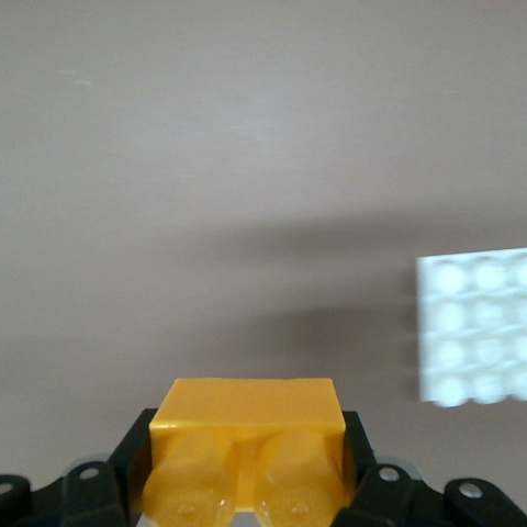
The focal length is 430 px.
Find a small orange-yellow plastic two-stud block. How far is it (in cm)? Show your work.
Location: (242, 444)
Opposite edges: (152, 452), (342, 452)
Size in the image = 342 - 152 = 190 px
Real size: about 6.1 cm
Distance = focal length * real size / size in the image = 430 * 6.1 / 190 = 13.8 cm
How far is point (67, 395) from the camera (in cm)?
37.2
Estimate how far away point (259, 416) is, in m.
0.137
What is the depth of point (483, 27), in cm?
30.3
